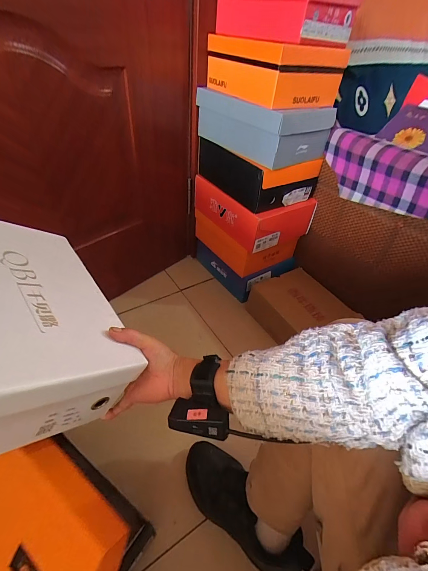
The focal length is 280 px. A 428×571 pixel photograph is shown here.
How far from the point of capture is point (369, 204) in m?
0.734

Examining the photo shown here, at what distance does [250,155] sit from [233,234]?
22.6 centimetres

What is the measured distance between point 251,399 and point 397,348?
0.156 metres

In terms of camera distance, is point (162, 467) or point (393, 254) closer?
point (162, 467)

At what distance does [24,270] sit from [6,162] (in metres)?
0.324

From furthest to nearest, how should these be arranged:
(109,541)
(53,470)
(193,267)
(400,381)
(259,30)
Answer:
(193,267), (259,30), (53,470), (109,541), (400,381)

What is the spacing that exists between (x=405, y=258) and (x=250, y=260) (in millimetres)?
409

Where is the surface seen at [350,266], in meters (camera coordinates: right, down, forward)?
(0.409, -0.058, 0.854)

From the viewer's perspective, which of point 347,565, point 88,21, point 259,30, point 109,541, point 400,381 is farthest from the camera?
point 88,21

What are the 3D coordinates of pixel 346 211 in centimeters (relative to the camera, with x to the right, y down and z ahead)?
(37.1, -20.6, 79.9)

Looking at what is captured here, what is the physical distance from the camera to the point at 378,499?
11.41 inches

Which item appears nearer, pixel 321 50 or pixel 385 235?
pixel 321 50

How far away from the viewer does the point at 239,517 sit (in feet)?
1.648

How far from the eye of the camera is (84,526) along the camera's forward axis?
34.6 cm

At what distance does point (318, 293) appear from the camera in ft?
3.021

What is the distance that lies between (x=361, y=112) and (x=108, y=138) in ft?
2.562

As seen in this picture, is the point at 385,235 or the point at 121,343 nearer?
the point at 121,343

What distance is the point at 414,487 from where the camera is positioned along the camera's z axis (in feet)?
0.760

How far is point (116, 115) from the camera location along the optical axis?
0.702 m

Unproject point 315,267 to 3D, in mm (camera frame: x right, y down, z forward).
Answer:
(341, -60, 957)

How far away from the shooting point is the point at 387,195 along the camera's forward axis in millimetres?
683

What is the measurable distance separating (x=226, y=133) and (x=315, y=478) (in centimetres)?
76.4

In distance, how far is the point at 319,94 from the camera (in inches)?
26.68
